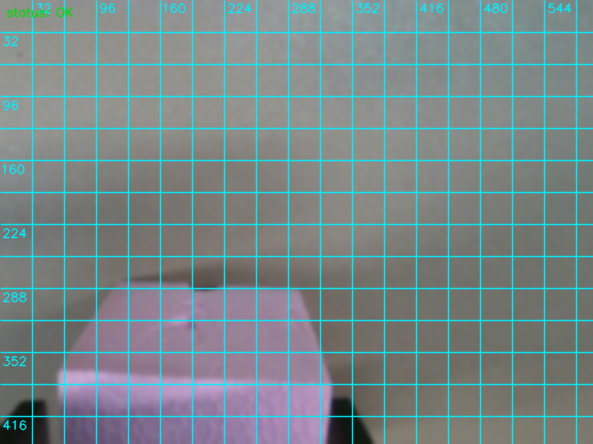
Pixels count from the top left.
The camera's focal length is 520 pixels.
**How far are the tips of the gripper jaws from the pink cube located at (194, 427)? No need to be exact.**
53 mm.

